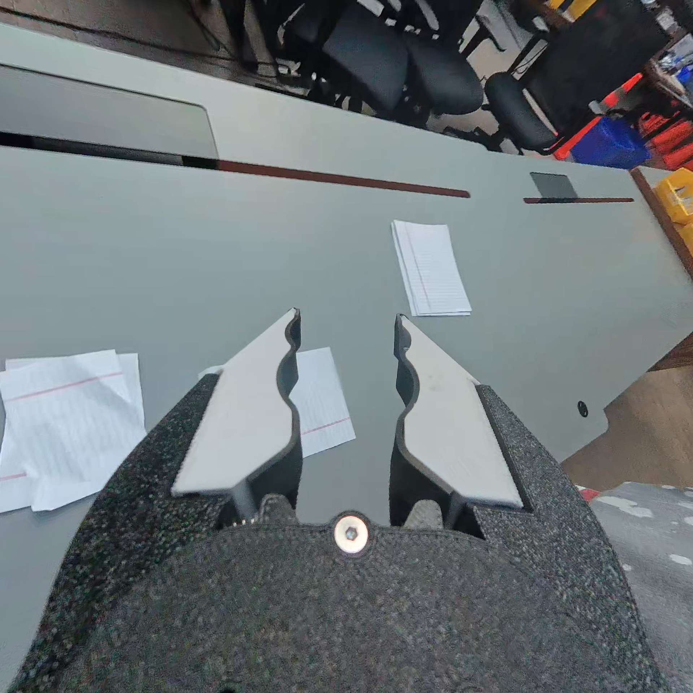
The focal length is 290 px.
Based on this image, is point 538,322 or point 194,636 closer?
point 194,636

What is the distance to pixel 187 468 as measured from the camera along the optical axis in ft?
0.218

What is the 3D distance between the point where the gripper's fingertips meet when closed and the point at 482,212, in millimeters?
677

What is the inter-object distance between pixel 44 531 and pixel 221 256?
12.37 inches

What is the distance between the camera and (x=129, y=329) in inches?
12.09

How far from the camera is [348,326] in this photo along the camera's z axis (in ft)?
1.400

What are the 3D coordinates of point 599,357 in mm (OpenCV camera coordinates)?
(632, 28, 725)

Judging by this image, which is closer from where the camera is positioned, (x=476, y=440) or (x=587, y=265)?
(x=476, y=440)

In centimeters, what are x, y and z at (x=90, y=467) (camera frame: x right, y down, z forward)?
(-23.0, 10.8, 26.1)

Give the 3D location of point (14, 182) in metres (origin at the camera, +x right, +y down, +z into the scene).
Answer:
(-0.344, -0.171, 0.302)

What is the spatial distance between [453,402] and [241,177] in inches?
18.23

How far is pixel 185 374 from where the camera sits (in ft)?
1.041

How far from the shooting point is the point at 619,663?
0.135ft

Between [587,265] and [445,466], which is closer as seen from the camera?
[445,466]

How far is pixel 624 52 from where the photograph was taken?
5.328ft

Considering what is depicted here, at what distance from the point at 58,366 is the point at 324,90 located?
1563 mm

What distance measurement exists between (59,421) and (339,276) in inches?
13.97

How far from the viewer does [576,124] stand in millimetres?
1695

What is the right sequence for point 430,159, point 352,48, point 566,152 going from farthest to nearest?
point 566,152
point 352,48
point 430,159

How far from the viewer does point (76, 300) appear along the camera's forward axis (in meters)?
0.295

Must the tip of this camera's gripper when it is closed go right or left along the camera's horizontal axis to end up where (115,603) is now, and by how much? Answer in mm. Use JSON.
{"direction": "left", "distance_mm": 37}

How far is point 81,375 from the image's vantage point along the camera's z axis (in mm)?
276

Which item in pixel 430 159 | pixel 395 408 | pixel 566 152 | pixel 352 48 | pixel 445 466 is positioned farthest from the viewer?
pixel 566 152

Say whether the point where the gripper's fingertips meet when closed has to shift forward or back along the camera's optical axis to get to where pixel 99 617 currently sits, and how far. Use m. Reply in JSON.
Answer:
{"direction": "back", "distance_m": 0.108}

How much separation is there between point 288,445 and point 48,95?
0.537m

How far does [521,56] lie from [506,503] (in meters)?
2.636

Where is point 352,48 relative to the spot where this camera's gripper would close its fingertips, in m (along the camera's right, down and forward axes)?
(0.021, -1.110, 0.944)
